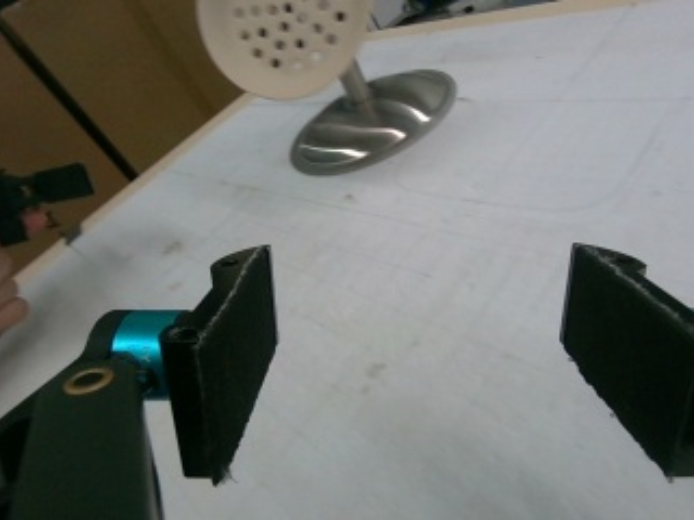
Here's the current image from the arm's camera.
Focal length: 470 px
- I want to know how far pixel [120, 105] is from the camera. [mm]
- I'd estimate 1756 millimetres.
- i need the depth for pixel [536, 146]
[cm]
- Close to 26.8 centimetres.
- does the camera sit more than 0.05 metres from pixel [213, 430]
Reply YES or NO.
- YES
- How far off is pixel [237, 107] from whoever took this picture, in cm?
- Looks like 65.4 centimetres.
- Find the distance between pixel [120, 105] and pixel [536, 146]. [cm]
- Around 182.8 centimetres.
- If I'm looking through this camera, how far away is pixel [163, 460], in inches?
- 8.9 inches from the camera.
